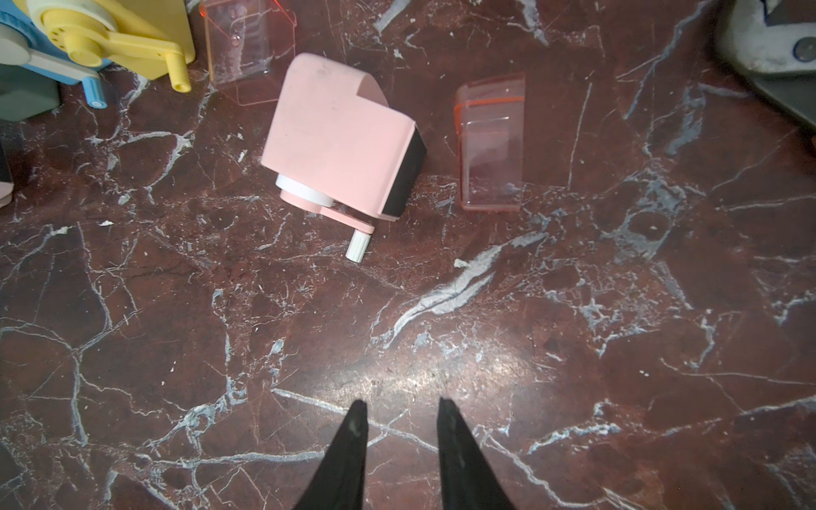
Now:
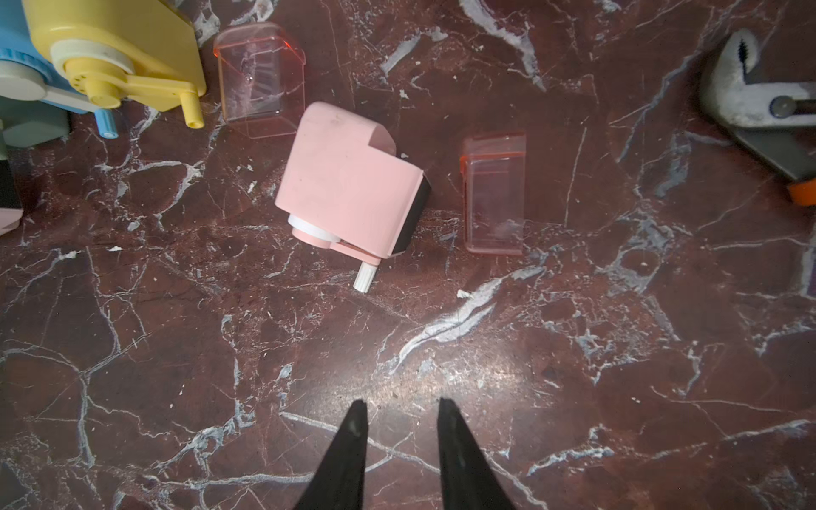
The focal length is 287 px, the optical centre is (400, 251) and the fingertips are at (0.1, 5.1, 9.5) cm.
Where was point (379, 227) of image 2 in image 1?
[369, 184]
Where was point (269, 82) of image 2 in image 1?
[259, 47]
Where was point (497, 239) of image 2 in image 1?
[494, 198]
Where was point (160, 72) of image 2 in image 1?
[143, 30]
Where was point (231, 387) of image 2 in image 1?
[222, 364]
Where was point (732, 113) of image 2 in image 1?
[751, 58]
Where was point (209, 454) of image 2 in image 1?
[201, 432]
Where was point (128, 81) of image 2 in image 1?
[109, 38]
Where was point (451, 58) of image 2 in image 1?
[447, 14]
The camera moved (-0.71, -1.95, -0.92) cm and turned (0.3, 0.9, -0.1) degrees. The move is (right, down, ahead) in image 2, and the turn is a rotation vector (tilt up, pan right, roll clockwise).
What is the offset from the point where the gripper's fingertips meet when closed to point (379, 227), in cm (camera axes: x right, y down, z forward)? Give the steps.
Match in image 1: (369, 184)
Lens distortion: small
Corrected for the turn = (369, 184) rotated by (-0.3, -0.9, 0.1) degrees = (365, 185)
Parallax in y = 185 - 227 = -42 px
Pixels from centre = 185 - 251 = -66 px
Depth = (focal length * move down - pixels from centre * move ahead) / parallax = (287 * (-1.95) - (-66) * (-0.92)) / (-42) = (-559.65 - 60.72) / (-42) = -620.37 / (-42) = 14.8 cm
Right of the camera = (x - centre x) * depth / focal length = (379 - 400) * 14.8 / 287 = -1.1 cm
Down from the camera = (y - centre y) * depth / focal length = (227 - 251) * 14.8 / 287 = -1.2 cm
Offset = (right, down, depth) - fingertips = (-1.1, -1.2, 14.8) - (0.1, 5.1, 9.5) = (-1.2, -6.3, 5.3) cm
Between the fingers? no
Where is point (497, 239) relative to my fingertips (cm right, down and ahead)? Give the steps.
Match in image 1: (494, 198)
Lens distortion: small
Corrected for the turn = (494, 198) rotated by (-0.3, -0.9, 0.1) degrees = (489, 200)
Parallax in y = 200 - 239 = -39 px
Pixels from centre = 200 - 251 = -51 px
Depth = (focal length * move down - pixels from centre * move ahead) / parallax = (287 * (-1.95) - (-51) * (-0.92)) / (-39) = (-559.65 - 46.92) / (-39) = -606.57 / (-39) = 15.6 cm
Right of the camera = (x - centre x) * depth / focal length = (497 - 400) * 15.6 / 287 = 5.3 cm
Down from the camera = (y - centre y) * depth / focal length = (239 - 251) * 15.6 / 287 = -0.7 cm
Offset = (right, down, depth) - fingertips = (5.3, -0.7, 15.6) - (0.1, 5.1, 9.5) = (5.2, -5.8, 6.1) cm
Between the fingers? no
